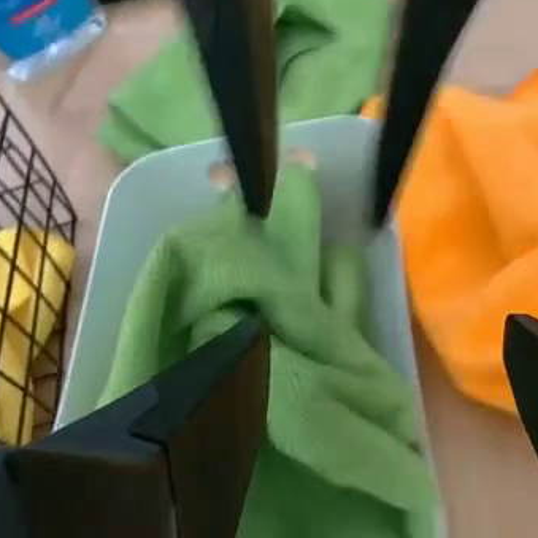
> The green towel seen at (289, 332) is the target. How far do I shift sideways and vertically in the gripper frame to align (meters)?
left: 0.029 meters; down: 0.033 meters
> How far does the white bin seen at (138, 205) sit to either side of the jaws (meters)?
left: 0.114 meters
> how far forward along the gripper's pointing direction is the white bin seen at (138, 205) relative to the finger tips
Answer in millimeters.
about 158 millimeters
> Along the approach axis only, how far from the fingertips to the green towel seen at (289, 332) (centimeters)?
about 6.8 centimeters
